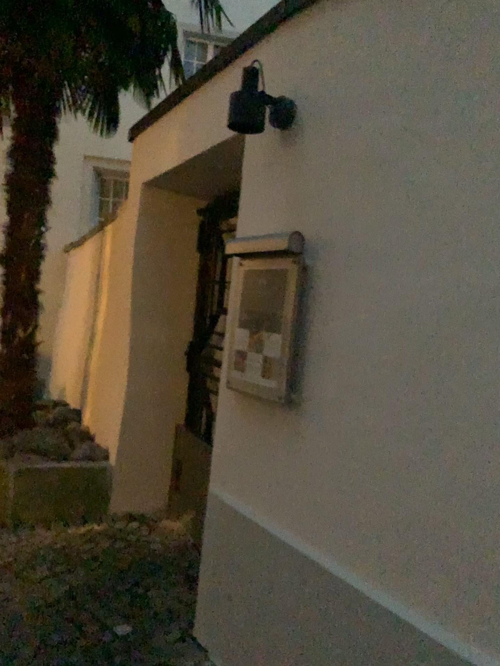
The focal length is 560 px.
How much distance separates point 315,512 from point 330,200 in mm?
1003

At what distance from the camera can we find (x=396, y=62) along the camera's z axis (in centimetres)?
166

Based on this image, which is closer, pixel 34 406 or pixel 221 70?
pixel 221 70

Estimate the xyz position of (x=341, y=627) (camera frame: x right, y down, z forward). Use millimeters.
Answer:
(263, 860, 1590)

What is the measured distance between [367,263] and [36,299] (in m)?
3.49

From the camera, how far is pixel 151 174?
10.9 ft

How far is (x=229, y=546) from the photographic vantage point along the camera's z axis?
83.4 inches

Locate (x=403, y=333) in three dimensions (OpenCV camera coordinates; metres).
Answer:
(0.43, 0.02, 1.53)

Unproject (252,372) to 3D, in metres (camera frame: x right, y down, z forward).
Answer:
(0.01, 0.17, 2.03)

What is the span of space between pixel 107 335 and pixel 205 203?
1.37 meters

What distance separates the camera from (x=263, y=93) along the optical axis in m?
1.95

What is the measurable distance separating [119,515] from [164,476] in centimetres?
36

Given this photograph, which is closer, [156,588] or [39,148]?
[156,588]

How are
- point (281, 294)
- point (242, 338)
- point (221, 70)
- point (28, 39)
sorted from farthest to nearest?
point (28, 39), point (221, 70), point (242, 338), point (281, 294)

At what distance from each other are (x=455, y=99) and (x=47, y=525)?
3134 millimetres

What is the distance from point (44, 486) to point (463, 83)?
124 inches

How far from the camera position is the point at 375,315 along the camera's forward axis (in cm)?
163

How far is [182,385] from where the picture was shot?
3.67m

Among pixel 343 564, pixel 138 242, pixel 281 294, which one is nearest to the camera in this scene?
pixel 343 564

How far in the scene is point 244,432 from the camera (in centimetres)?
212

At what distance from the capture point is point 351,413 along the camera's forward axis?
1664mm

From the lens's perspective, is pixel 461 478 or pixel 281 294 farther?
pixel 281 294

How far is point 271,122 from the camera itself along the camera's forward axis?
200 centimetres
